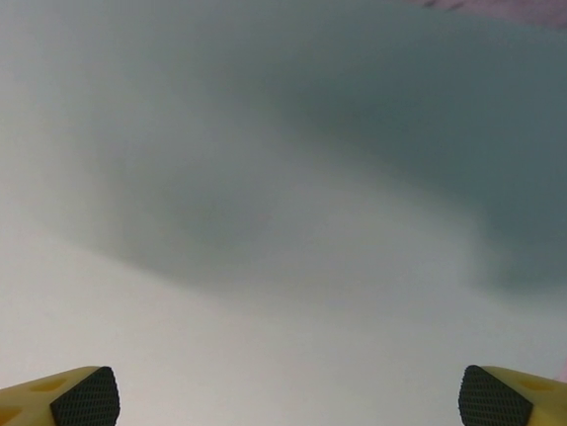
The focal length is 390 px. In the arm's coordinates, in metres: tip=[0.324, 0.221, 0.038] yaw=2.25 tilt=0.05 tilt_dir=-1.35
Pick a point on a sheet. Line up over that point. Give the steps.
Sheet: pixel (282, 297)
Where the gripper would land: (292, 312)
Offset right in the picture ≈ -0.003 m
Offset up in the picture ≈ 0.006 m
Picture right, in the arm's axes = (cos(yaw), sin(yaw)) = (cos(2.25), sin(2.25)) = (-0.628, 0.778)
Picture up, in the arm's axes = (-sin(yaw), cos(yaw)) = (-0.778, -0.628)
Move = offset right * picture right + offset up * picture up = -0.003 * (-0.628, 0.778) + 0.006 * (-0.778, -0.628) = (-0.003, -0.006) m
Target = tip + move = (0.324, 0.221) + (-0.003, -0.006) = (0.321, 0.215) m
Distance to move = sqrt((-0.003)^2 + (-0.006)^2) = 0.007 m
Lined up to begin with (within 0.02 m)? 0.007 < 0.02, so yes
